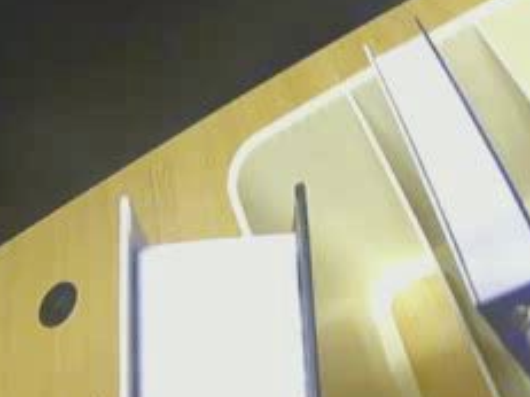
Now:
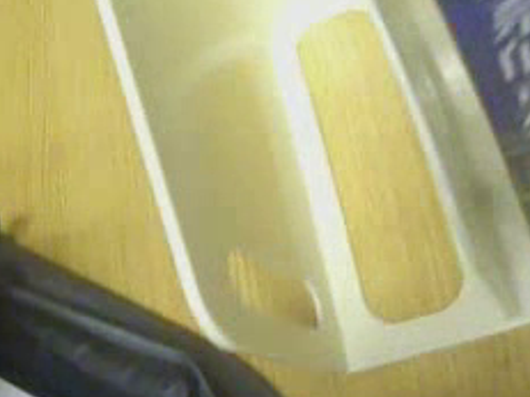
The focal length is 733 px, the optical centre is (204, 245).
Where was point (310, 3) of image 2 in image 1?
[400, 271]
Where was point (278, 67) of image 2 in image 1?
[378, 318]
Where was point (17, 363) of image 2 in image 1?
out of view
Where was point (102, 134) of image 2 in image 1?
hidden
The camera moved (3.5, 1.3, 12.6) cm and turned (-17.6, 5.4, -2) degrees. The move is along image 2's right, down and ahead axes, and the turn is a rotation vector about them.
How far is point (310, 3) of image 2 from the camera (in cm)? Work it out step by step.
Match in image 1: (400, 271)
Lens distortion: too large to triangulate
Depth ≈ 37.6 cm
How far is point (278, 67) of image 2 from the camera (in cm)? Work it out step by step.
Match in image 1: (378, 318)
Lens distortion: too large to triangulate
Depth ≈ 37.9 cm
